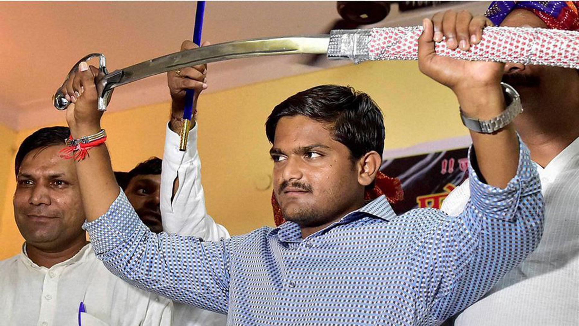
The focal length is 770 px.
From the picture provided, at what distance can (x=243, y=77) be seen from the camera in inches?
146

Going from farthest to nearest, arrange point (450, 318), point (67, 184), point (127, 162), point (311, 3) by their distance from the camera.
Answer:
point (127, 162) > point (311, 3) > point (67, 184) > point (450, 318)

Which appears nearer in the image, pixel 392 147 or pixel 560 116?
pixel 560 116

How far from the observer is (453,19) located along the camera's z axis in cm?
108

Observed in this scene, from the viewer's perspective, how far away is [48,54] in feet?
12.0

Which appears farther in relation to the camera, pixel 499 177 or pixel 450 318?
pixel 450 318

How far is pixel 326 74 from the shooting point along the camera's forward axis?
3461mm

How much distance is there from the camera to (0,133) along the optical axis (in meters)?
4.24

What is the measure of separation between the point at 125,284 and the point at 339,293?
77 centimetres

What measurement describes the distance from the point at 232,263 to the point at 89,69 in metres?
0.47

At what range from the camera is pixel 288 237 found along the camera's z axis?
145 centimetres

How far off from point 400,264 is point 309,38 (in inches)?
16.0

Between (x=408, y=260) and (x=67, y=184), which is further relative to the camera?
(x=67, y=184)

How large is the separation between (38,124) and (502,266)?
354 cm

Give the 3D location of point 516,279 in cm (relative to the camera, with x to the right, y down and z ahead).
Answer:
(39, 20, 130)

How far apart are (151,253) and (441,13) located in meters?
0.72

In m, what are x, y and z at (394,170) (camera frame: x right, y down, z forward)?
(0.44, 0.03, 3.19)

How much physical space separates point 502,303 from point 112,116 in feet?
10.2

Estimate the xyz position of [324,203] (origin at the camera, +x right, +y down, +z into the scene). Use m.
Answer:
(0.06, 0.07, 1.41)

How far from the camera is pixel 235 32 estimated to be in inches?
135

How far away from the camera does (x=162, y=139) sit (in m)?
3.87

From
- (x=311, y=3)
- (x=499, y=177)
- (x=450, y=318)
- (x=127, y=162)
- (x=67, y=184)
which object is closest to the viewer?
(x=499, y=177)

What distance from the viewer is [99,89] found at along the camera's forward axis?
1.45 metres
